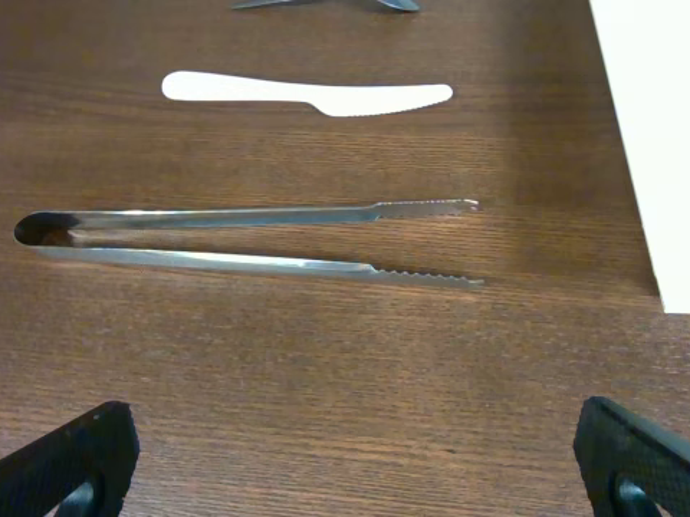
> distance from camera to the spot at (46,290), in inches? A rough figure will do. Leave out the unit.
9
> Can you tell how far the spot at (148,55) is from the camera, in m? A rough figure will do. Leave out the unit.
0.31
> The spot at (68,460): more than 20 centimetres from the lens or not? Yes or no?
No
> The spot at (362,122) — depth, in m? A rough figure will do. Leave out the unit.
0.26
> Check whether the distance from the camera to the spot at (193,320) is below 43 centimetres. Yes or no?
Yes
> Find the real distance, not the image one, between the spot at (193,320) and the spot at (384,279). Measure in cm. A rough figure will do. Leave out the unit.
9
